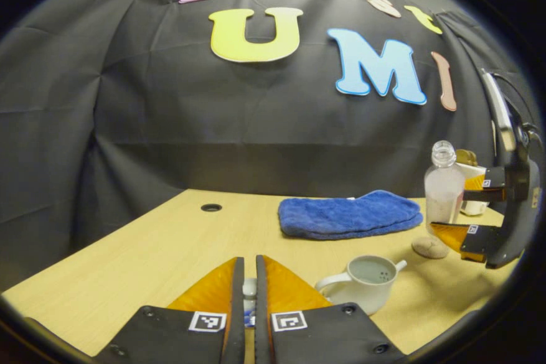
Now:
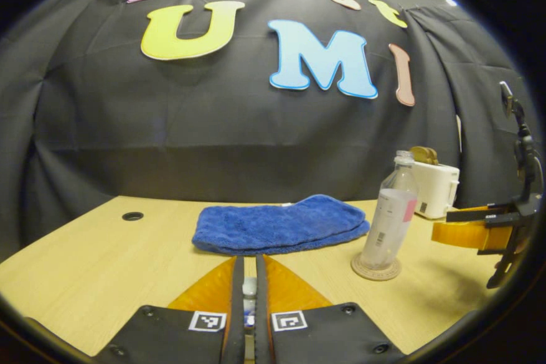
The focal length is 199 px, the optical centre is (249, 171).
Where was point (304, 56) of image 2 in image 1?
[363, 64]
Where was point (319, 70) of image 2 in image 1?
[376, 77]
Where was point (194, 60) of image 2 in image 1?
[267, 64]
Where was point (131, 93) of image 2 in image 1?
[206, 92]
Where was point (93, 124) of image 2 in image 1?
[165, 120]
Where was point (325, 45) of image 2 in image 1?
[379, 53]
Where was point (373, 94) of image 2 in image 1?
[423, 101]
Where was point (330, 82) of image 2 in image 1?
[387, 89]
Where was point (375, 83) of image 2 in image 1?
[423, 90]
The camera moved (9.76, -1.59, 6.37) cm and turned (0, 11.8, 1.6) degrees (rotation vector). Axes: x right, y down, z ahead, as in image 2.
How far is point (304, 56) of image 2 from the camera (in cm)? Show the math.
In image 1: (363, 64)
Lens distortion: too large to triangulate
Depth by eye ≈ 54.3 cm
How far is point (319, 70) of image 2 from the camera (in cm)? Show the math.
In image 1: (376, 77)
Lens distortion: too large to triangulate
Depth by eye ≈ 55.2 cm
